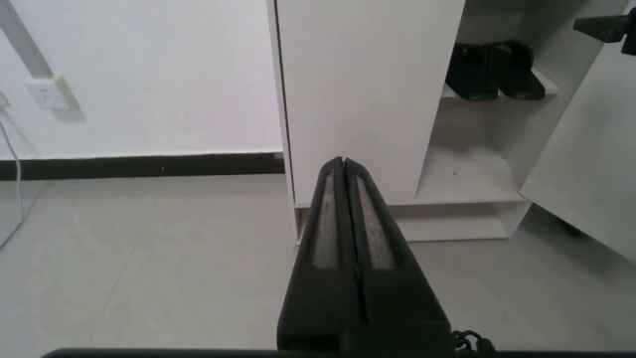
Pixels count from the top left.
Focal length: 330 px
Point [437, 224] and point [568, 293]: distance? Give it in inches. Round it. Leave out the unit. 10
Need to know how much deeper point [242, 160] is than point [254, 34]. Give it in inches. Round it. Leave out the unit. 7
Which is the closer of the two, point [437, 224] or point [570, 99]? point [570, 99]
